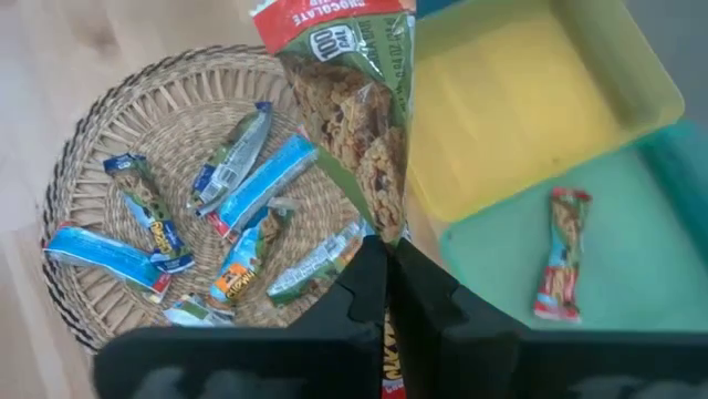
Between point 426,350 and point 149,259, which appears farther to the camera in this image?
point 149,259

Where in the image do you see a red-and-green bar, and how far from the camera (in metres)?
[353, 105], 0.098 metres

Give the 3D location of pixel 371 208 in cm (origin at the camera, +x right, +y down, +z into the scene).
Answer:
(0.5, 0.3, 9.9)

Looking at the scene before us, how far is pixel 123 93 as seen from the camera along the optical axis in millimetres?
410

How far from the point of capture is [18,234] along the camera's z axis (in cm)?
38.8

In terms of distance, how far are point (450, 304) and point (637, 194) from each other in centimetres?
42.7

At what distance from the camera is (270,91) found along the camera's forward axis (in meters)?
0.408

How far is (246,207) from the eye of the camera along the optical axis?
14.13 inches

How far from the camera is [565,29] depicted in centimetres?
40.7

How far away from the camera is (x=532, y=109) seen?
406 millimetres

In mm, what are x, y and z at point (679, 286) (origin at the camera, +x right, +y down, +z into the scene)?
(333, 90, 357)

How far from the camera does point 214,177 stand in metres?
0.370

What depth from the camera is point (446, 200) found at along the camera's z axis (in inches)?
15.31

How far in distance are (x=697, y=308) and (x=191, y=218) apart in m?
0.530

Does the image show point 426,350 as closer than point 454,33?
Yes

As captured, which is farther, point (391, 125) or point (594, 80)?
point (594, 80)

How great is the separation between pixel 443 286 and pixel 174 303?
1.188 feet

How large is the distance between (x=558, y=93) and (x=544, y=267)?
0.201 metres
